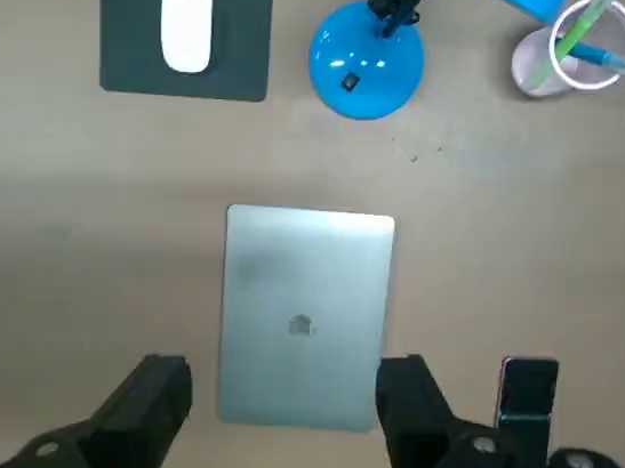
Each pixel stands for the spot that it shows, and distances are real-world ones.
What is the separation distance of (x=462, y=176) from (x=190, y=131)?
1.137ft

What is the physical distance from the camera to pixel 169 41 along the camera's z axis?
514mm

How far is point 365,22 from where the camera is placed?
0.518 meters

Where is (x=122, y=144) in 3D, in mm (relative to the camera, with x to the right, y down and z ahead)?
(-239, -113, 553)

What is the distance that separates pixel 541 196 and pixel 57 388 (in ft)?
2.279

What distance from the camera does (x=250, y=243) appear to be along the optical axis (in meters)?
0.572

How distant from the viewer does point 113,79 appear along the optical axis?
54.0cm

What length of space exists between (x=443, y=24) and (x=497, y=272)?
0.319m

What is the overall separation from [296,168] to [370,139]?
99 millimetres

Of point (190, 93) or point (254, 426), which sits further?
point (254, 426)

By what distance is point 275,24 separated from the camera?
52.9 centimetres

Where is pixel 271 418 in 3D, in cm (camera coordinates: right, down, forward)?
(-5.7, 25.4, 61.1)

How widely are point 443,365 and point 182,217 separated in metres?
0.400

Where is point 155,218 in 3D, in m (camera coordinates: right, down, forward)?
(-0.201, -0.020, 0.568)

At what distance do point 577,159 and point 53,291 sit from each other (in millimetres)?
701

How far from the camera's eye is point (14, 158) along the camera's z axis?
0.557 metres

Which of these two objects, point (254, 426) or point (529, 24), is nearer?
point (529, 24)

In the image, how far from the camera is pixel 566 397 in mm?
604

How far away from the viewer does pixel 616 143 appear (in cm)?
54.8

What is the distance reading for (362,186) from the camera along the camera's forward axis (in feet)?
1.838
